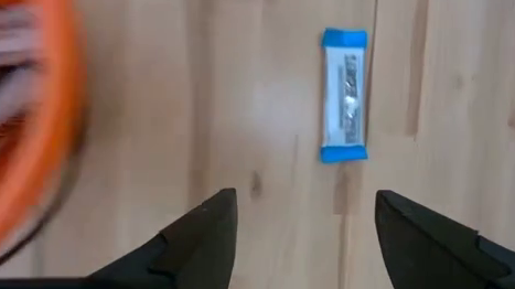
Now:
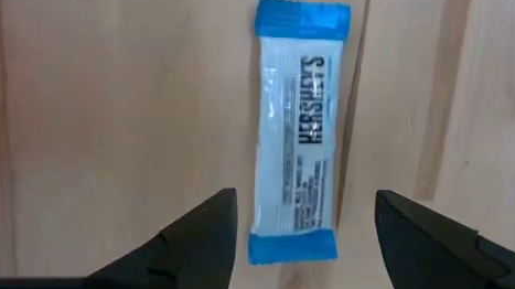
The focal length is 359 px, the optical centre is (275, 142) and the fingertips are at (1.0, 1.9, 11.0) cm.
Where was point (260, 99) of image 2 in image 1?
[326, 77]
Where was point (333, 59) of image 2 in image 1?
[360, 56]
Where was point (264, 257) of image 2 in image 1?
[330, 158]
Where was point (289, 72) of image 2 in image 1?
[340, 63]
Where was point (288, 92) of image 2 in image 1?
[339, 72]
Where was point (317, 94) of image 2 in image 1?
[353, 73]
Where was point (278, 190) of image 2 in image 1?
[337, 121]
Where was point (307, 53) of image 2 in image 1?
[347, 53]
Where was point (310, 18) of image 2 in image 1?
[348, 38]
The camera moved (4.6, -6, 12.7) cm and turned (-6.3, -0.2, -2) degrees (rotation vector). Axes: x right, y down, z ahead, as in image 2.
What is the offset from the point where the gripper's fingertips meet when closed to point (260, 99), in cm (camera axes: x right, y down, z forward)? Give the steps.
Same point in image 1: (326, 77)
Lens distortion: small
With the camera's turn undone = (326, 77) rotated by (6.3, 0.2, 2) degrees = (332, 37)
Parallax in x = 332 − 260 = 72 px
Pixels from centre = 332 − 275 = 57 px
Depth = (focal length × move right − pixels from centre × move ahead) / parallax = (359 × 4.6 − 57 × 12.7) / 72 = (1651.4 − 723.9) / 72 = 927.5 / 72 = 12.9 cm
Right of the camera = (x − centre x) × depth / focal length = (260 − 275) × 12.9 / 359 = -0.5 cm
Down from the camera = (y − centre y) × depth / focal length = (99 − 142) × 12.9 / 359 = -1.5 cm
Offset = (right, down, depth) − fingertips = (-0.5, -1.5, 12.9) − (1.0, 1.9, 11.0) = (-1.5, -3.4, 1.9) cm
Between the fingers? no
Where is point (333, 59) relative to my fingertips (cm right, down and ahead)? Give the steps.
Same point in image 1: (360, 56)
Lens distortion: small
With the camera's turn undone = (360, 56) rotated by (6.3, 0.2, 2) degrees = (368, 16)
Parallax in y = 16 − 59 = -43 px
Pixels from centre = 16 − 142 = -126 px
Depth = (focal length × move down − pixels from centre × move ahead) / parallax = (359 × (-6) − (-126) × 12.7) / (-43) = (-2154 − (-1600.2)) / (-43) = -553.8 / (-43) = 12.9 cm
Right of the camera = (x − centre x) × depth / focal length = (333 − 275) × 12.9 / 359 = 2.1 cm
Down from the camera = (y − centre y) × depth / focal length = (59 − 142) × 12.9 / 359 = -3.0 cm
Offset = (right, down, depth) − fingertips = (2.1, -3.0, 12.9) − (1.0, 1.9, 11.0) = (1.1, -4.9, 1.9) cm
Between the fingers? no
